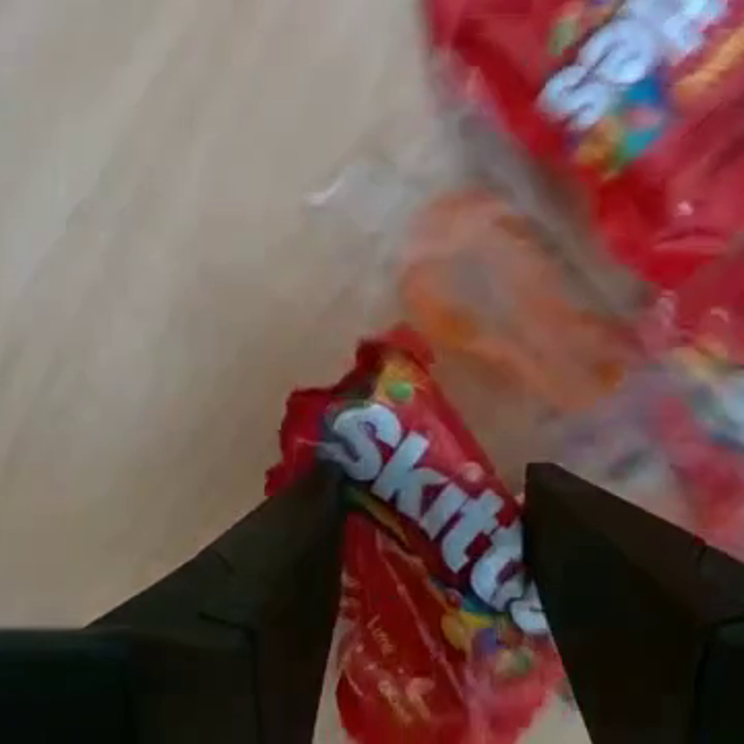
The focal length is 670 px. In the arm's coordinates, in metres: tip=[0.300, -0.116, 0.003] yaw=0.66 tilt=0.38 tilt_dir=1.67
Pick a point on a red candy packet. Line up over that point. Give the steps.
Red candy packet: pixel (424, 559)
Spot straight below the gripper: (431, 495)
Gap right in the image: about -0.004 m
Gap up in the image: about -0.007 m
Image right, in the arm's axes = (cos(yaw), sin(yaw)) = (cos(0.66), sin(0.66)) = (0.790, 0.613)
Image up, in the arm's axes = (-sin(yaw), cos(yaw)) = (-0.613, 0.790)
Move = gap right * image right + gap up * image up = -0.004 * (0.790, 0.613) + (-0.007) * (-0.613, 0.790) = (0.001, -0.008) m
Goal = tip + move = (0.300, -0.116) + (0.001, -0.008) = (0.301, -0.124) m
Distance to move = sqrt(0.001^2 + (-0.008)^2) = 0.008 m
Lined up before moving (within 0.02 m)? 0.008 < 0.02, so yes
